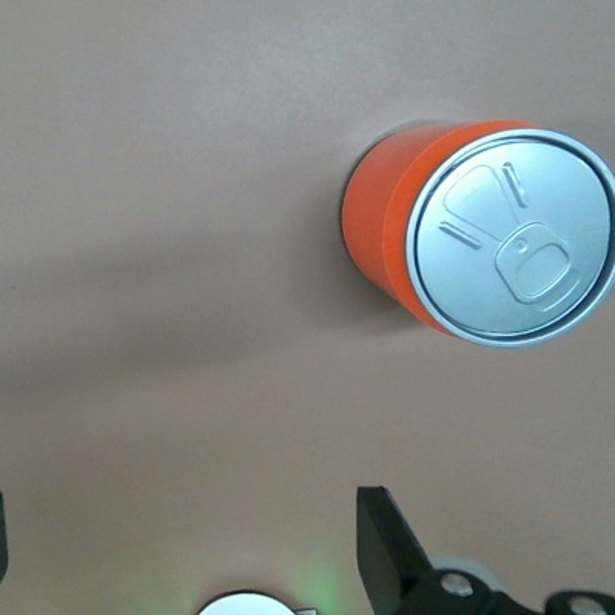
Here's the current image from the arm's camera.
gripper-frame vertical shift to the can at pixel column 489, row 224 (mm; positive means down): -69
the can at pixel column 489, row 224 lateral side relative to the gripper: right
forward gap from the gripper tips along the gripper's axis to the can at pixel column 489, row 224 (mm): 276
